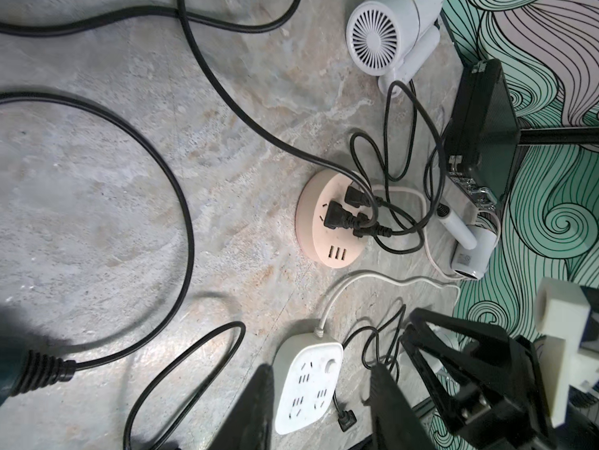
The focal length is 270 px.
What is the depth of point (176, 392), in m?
0.236
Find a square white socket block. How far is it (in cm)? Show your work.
Pixel: (309, 356)
Edge pixels: (307, 333), (309, 424)
Size in the image = √((309 - 307)² + (424 - 333)²) = 91 px
True size ≈ 10.6 cm
Distance from the camera = focal length · true size / size in the image = 270 · 10.6 / 91 = 31.5 cm
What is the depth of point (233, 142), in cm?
23.3
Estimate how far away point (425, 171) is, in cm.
49.0
